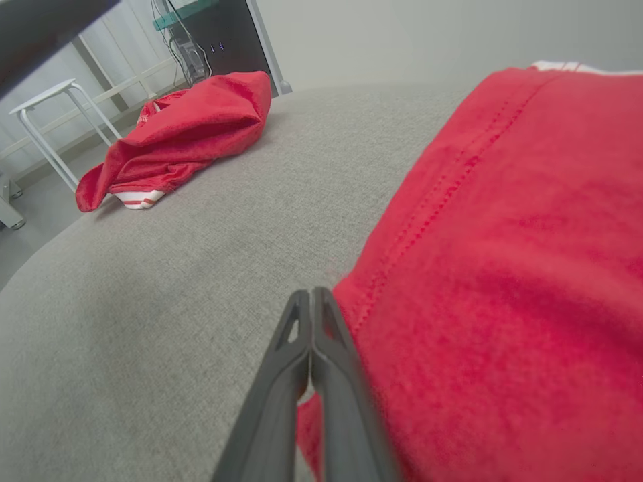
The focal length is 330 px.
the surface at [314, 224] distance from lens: 7.3 in.
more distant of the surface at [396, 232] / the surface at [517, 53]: The surface at [517, 53].
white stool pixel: [47, 94]
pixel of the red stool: Can't see any red stool.
